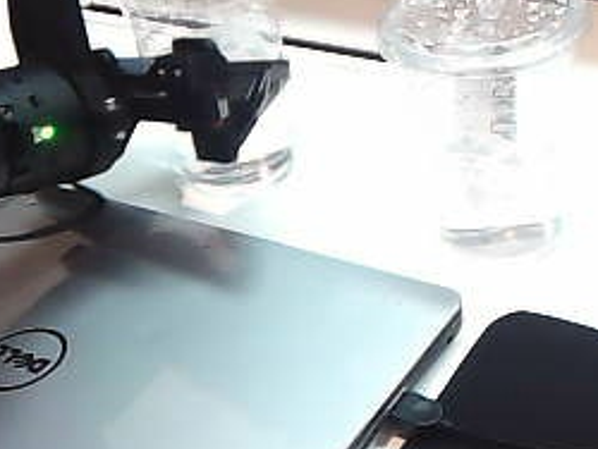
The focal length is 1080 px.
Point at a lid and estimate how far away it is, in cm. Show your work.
Pixel: (501, 13)
Endpoints: (385, 23), (587, 8)
Apparent size = √((587 - 385)² + (23 - 8)²) = 203 px
Physical size ≈ 9.2 cm
Depth = focal length · physical size / apparent size = 1080 · 9.2 / 203 = 48.9 cm
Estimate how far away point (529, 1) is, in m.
0.490
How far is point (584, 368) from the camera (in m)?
0.461
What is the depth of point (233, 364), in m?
0.462
